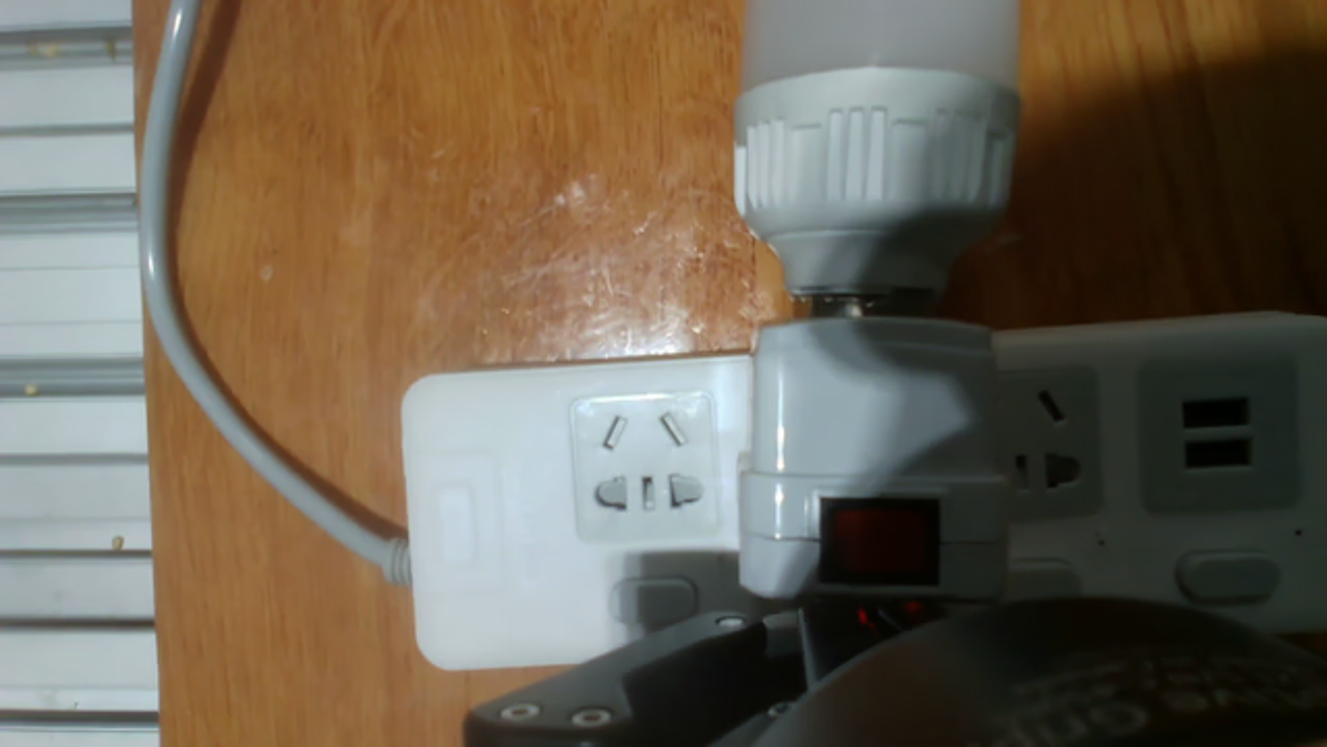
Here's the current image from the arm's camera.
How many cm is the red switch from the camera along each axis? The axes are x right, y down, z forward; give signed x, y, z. (3.1, 2.6, 14.9)
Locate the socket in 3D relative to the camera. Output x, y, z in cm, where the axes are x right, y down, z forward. (-0.7, 2.0, 21.8)
